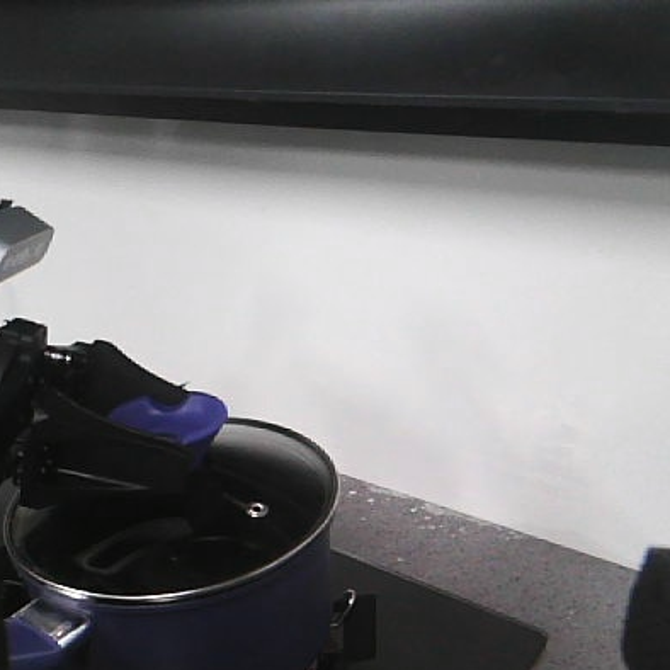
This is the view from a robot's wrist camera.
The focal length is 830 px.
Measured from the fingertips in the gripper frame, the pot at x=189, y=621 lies 56mm left, 153mm down and 210mm forward.
